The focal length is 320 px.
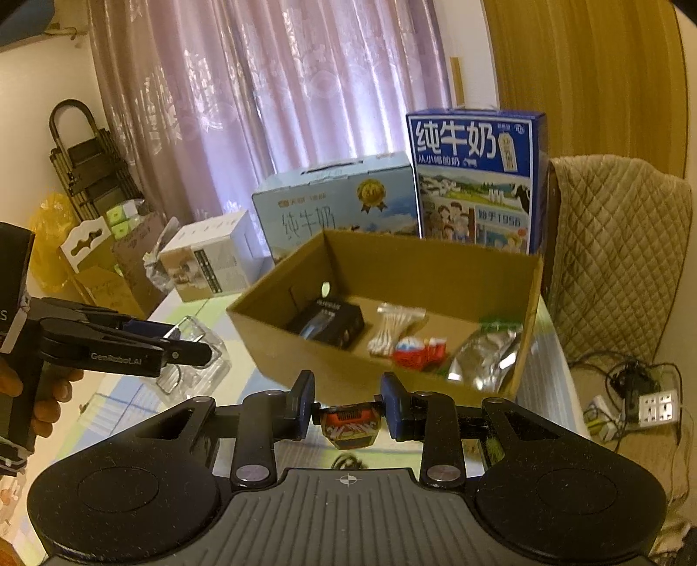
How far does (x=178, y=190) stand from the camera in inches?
63.22

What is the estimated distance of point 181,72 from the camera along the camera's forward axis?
1175 millimetres

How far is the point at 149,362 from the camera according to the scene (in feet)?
0.583

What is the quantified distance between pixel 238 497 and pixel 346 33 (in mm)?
1522

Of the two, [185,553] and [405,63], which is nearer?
[185,553]

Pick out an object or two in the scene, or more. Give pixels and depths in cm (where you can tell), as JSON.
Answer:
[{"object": "cardboard box", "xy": [305, 344], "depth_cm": 31.9}, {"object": "power strip", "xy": [658, 407]}, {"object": "clear case", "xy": [216, 364]}, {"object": "quilted chair", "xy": [619, 253], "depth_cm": 50.7}]

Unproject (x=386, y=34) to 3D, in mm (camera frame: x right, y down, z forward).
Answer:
(157, -1096, 997)

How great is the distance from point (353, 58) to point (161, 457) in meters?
1.491

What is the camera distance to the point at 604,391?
0.611m

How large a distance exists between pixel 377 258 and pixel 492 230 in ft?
0.675

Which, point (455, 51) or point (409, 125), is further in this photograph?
point (455, 51)

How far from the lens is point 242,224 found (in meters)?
0.649

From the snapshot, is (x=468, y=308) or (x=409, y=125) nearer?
(x=468, y=308)

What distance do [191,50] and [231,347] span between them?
1.534 m

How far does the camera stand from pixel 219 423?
85mm

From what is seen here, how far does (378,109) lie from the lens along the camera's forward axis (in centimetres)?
123.0

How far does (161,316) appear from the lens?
25.84 inches

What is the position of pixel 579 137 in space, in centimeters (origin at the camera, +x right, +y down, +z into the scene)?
(44.7, -31.7, 45.2)
